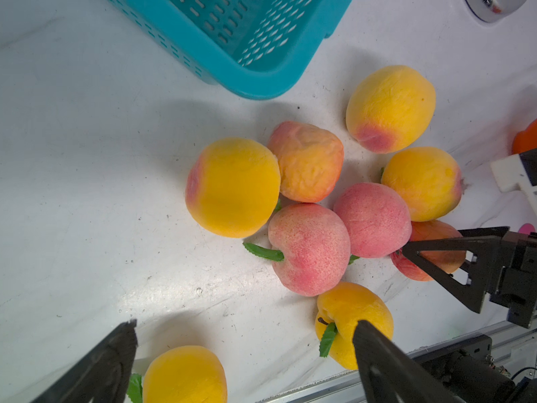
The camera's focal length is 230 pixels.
In which horizontal direction must the pink peach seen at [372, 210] be translated to be centred in the frame?
[A] right
[B] left
Answer: B
Determine whether the pink peach is down or up from the teal basket seen at [236, 38] in the image.
[A] down
[B] up
Answer: A
in the frame, does the teal basket seen at [236, 38] sit left or right of the pink peach?
[A] right
[B] left
Answer: B
If the gripper moves 8.1 cm straight forward, do its fingertips overshoot the position level with the teal basket seen at [236, 38]?
[A] Yes
[B] No
Answer: B
